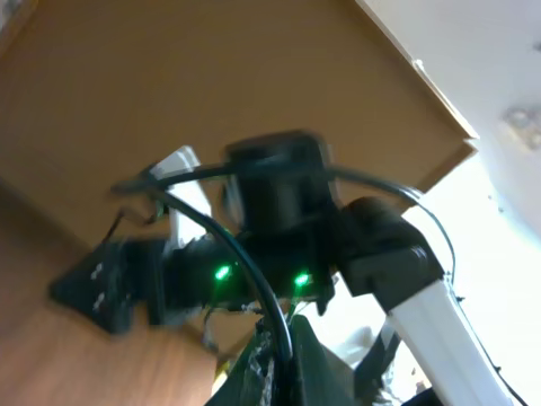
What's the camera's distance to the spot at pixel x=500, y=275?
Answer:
It's roughly 242.7 cm from the lens.
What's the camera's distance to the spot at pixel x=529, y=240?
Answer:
It's roughly 236.0 cm from the lens.
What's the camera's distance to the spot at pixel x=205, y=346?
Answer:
It's roughly 90.4 cm from the lens.
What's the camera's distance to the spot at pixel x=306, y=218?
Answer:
It's roughly 26.8 cm from the lens.
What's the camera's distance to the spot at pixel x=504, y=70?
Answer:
It's roughly 208.4 cm from the lens.
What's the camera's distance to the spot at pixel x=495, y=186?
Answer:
It's roughly 227.9 cm from the lens.
